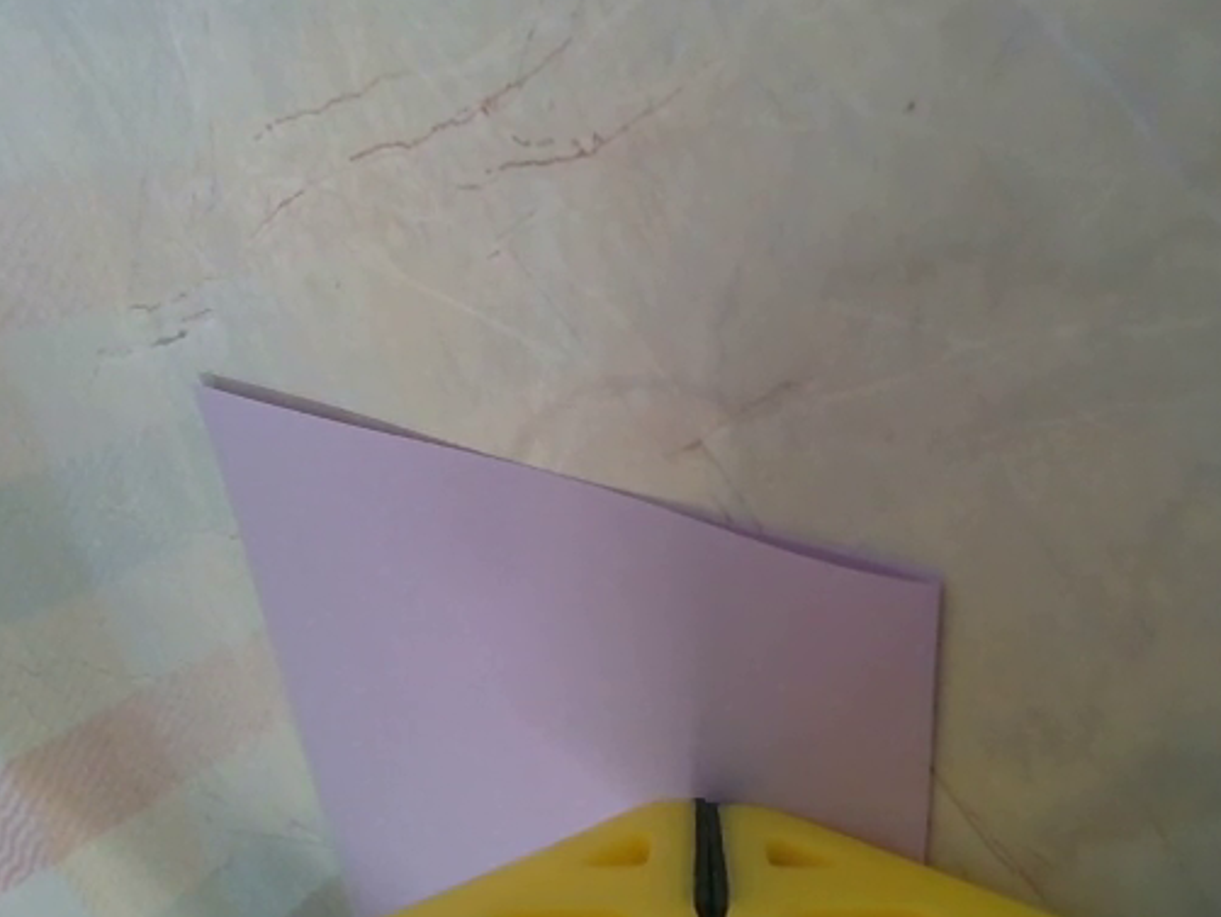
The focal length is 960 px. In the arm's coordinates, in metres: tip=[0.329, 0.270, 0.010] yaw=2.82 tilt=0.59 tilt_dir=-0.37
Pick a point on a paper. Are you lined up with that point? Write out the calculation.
Paper: pixel (524, 655)
Spot straight below the gripper: (720, 842)
Gap right in the image ≈ -0.024 m
Gap up in the image ≈ 0.013 m
Image right, in the arm's axes = (cos(yaw), sin(yaw)) = (cos(2.82), sin(2.82)) = (-0.949, 0.316)
Image up, in the arm's axes = (-sin(yaw), cos(yaw)) = (-0.316, -0.949)
Move = gap right × image right + gap up × image up = -0.024 × (-0.949, 0.316) + 0.013 × (-0.316, -0.949) = (0.019, -0.020) m
New position = tip + move = (0.329, 0.270) + (0.019, -0.020) = (0.348, 0.250) m
Length of the move = √(0.019² + (-0.020)²) = 0.028 m
Lined up (within 0.02 m)? 0.028 ≥ 0.02, so no
